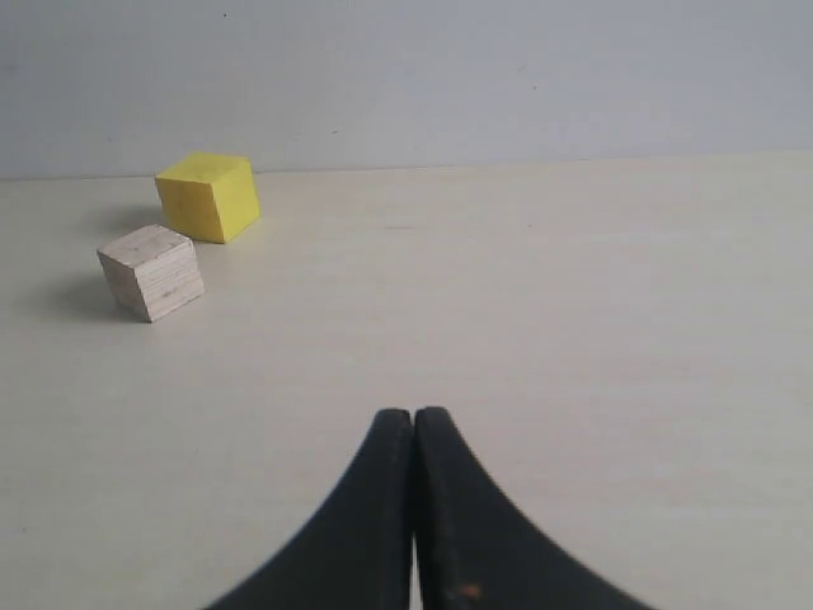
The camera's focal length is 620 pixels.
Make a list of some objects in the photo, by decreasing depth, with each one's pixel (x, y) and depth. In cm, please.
1. yellow block: [203, 196]; 54.7 cm
2. wooden block: [151, 271]; 45.8 cm

